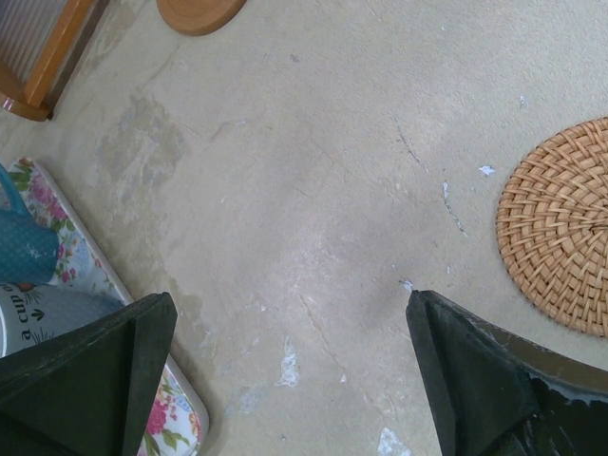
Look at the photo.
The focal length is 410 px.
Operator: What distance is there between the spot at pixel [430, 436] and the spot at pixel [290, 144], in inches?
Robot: 7.1 inches
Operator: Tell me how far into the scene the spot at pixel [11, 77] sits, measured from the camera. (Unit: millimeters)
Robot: 375 millimeters
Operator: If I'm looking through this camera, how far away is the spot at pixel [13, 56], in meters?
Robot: 0.392 meters
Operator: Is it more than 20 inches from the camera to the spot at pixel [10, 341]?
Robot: no
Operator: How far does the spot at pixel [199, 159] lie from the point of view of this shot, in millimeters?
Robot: 286 millimeters
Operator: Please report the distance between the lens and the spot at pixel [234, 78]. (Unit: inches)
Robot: 11.0 inches
